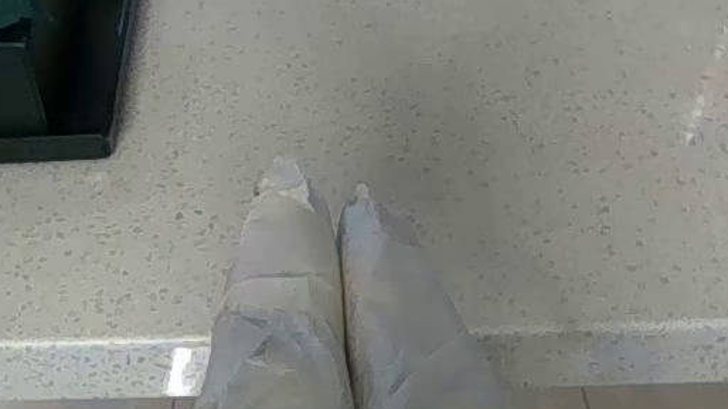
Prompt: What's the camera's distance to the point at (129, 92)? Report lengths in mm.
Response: About 420 mm.

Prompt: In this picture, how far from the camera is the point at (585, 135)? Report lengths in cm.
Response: About 40.6 cm.

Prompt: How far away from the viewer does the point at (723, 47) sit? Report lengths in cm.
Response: About 45.5 cm.

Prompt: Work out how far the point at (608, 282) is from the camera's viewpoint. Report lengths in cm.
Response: About 34.6 cm.

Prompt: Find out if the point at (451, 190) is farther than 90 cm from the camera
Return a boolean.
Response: False

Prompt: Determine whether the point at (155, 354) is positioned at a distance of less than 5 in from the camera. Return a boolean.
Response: False

